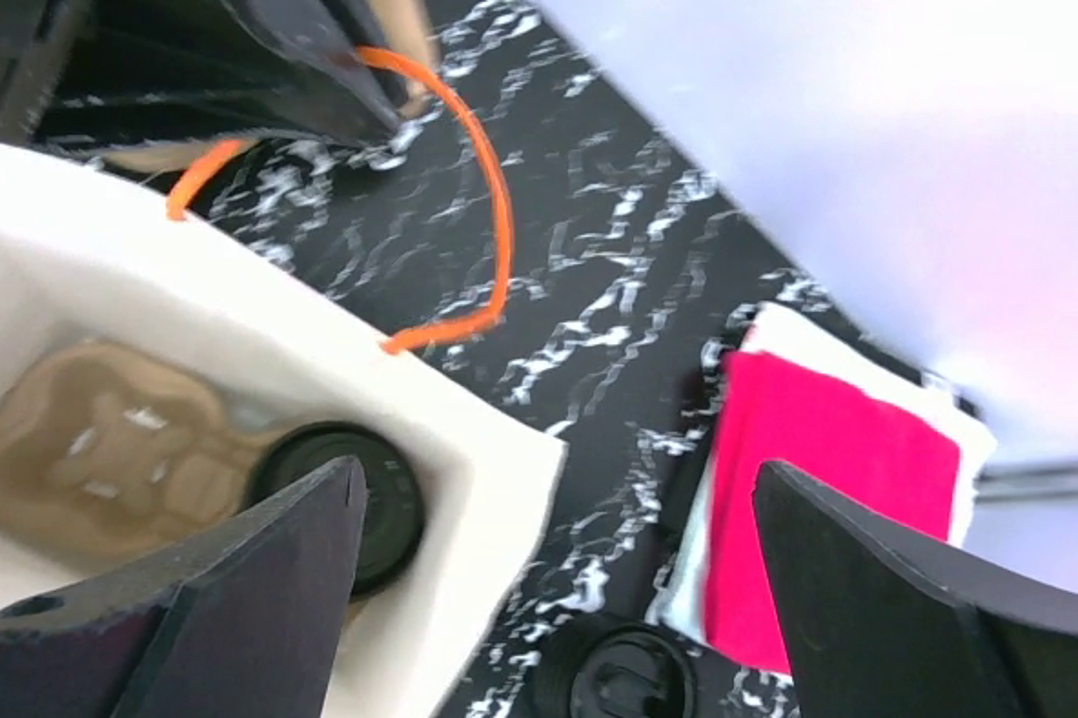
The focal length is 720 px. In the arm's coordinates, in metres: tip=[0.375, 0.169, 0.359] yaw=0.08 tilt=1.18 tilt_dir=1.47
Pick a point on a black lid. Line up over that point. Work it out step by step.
Black lid: pixel (614, 687)
Spot straight below the gripper: (381, 535)
Offset right in the picture ≈ 0.159 m
Offset up in the picture ≈ -0.087 m
Picture right, in the arm's axes = (cos(yaw), sin(yaw)) = (cos(0.08), sin(0.08)) = (0.997, 0.080)
Picture up, in the arm's axes = (-sin(yaw), cos(yaw)) = (-0.080, 0.997)
Move = offset right × picture right + offset up × picture up = 0.159 × (0.997, 0.080) + (-0.087) × (-0.080, 0.997) = (0.165, -0.074) m
Target = tip + move = (0.375, 0.169) + (0.165, -0.074) = (0.540, 0.095) m
Distance to move = √(0.165² + (-0.074)²) = 0.181 m
Already lined up (within 0.02 m)? 0.181 ≥ 0.02, so no
